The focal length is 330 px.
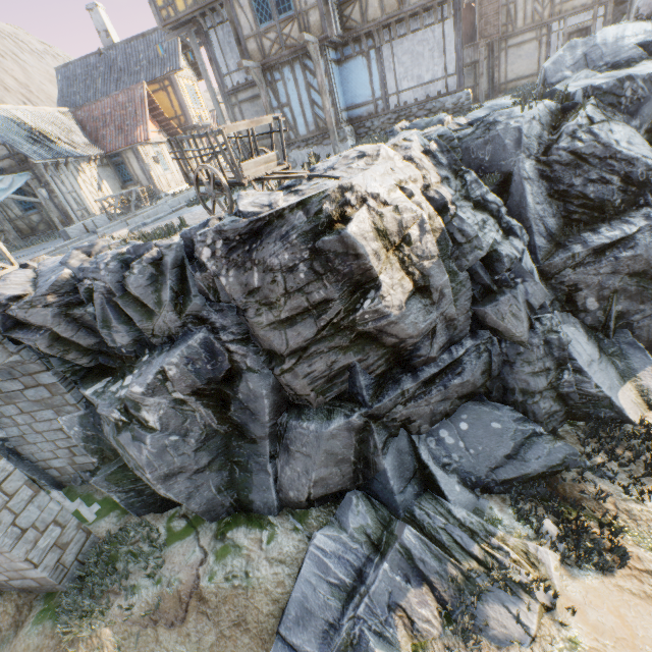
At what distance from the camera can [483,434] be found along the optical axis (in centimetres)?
817

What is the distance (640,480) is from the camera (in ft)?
24.6

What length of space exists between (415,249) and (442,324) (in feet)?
6.76

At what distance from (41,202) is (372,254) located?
1908 centimetres

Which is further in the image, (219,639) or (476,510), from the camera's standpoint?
(476,510)

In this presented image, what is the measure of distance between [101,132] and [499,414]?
26.1 m

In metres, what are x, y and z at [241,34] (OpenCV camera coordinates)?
(-3.38, -11.72, 13.09)

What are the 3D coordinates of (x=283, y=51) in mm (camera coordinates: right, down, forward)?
(-1687, -10955, 13008)

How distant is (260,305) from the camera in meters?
6.13

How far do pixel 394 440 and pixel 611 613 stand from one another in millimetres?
4669

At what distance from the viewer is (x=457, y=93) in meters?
13.4

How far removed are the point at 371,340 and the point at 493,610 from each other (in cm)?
547

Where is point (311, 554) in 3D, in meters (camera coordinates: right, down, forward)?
(-0.33, 5.05, 7.20)

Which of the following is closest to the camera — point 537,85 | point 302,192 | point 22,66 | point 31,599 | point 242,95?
point 302,192

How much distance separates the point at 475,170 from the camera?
31.4 feet

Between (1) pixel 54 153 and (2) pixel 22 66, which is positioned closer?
(1) pixel 54 153

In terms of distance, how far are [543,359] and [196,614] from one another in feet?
31.8

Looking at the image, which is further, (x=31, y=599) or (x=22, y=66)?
(x=22, y=66)

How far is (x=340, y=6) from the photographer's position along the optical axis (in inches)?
499

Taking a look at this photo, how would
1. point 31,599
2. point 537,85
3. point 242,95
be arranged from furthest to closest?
point 242,95 → point 537,85 → point 31,599

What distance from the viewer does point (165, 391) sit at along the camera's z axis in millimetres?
6785

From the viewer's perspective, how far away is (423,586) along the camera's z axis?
6.50 metres

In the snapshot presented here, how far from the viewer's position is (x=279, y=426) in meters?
7.41
